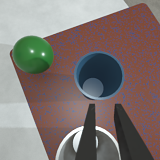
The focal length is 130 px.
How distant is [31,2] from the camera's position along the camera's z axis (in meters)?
0.328

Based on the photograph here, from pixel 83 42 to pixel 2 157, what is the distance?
0.871ft

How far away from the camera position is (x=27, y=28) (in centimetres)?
31.0

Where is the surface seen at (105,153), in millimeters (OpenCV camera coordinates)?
(38, 107, 193)

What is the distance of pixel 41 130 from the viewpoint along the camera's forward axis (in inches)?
10.03

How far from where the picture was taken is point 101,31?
30.9 centimetres

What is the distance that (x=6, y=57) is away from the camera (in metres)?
0.292

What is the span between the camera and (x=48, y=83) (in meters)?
0.278

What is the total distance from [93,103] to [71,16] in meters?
0.208

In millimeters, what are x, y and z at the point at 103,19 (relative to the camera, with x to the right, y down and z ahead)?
(57, -145, 317)

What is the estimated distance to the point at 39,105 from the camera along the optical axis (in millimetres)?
266

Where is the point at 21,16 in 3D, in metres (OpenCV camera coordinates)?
(-0.132, -0.145, 0.318)

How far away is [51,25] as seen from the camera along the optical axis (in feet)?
1.027

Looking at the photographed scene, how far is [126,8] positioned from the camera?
0.326m
